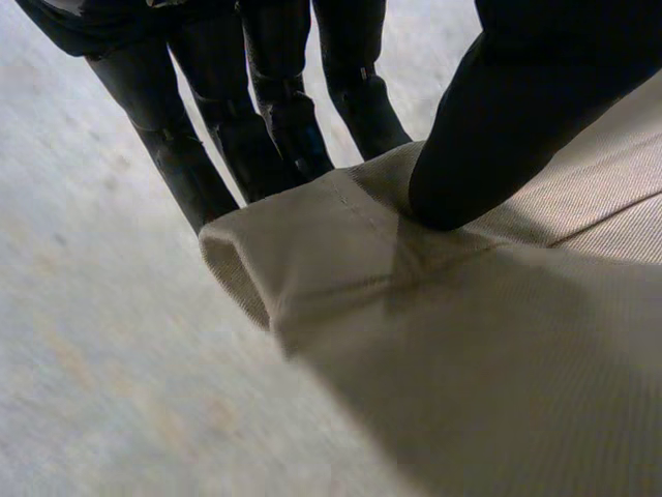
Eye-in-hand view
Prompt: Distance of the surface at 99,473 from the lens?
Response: 47.2 cm

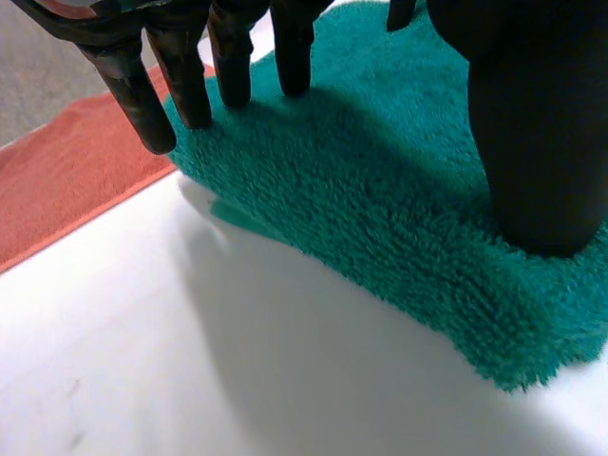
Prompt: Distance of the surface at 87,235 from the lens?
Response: 23.8 cm

